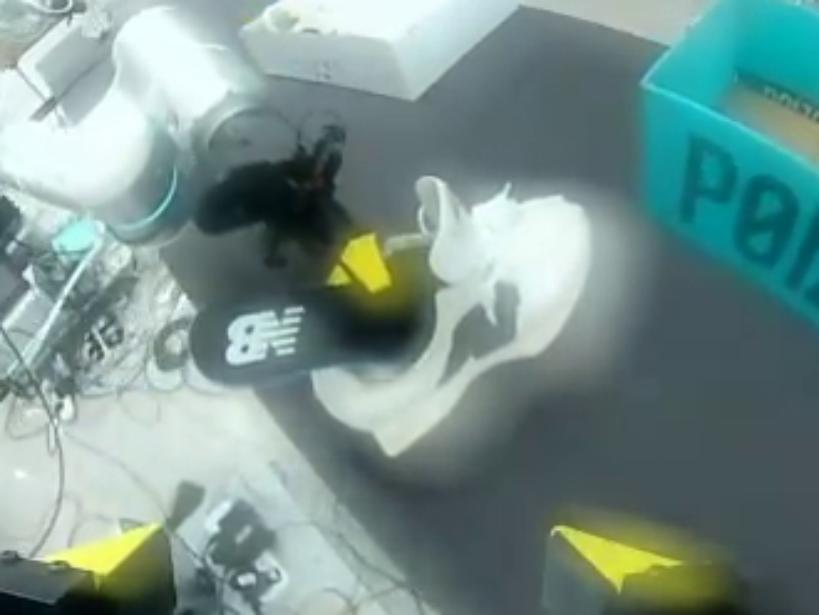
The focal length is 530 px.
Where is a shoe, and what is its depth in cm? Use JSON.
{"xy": [507, 259], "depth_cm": 40.5}
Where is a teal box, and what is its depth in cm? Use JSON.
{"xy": [770, 209], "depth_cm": 31.2}
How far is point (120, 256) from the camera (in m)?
1.975
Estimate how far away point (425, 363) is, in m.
0.389
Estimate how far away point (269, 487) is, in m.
1.251
